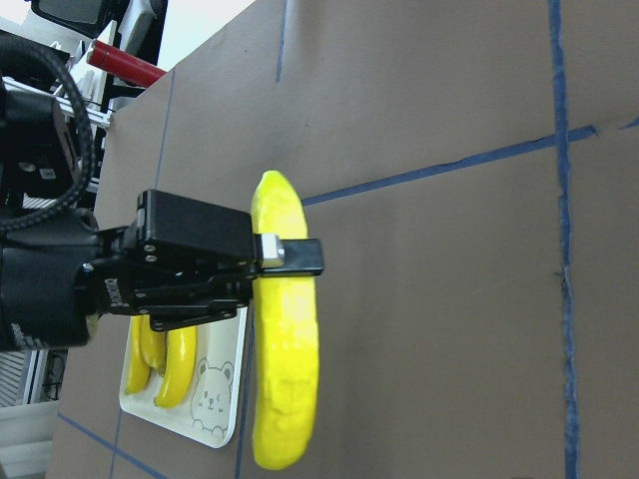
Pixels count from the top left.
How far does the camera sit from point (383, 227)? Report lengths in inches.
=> I'd estimate 19.3 inches.
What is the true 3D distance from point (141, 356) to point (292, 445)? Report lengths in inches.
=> About 23.3 inches.
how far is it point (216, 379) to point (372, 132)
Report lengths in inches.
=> The distance is about 16.2 inches.
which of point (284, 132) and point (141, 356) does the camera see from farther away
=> I'd go with point (141, 356).
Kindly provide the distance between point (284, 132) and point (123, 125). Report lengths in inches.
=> Roughly 29.7 inches.
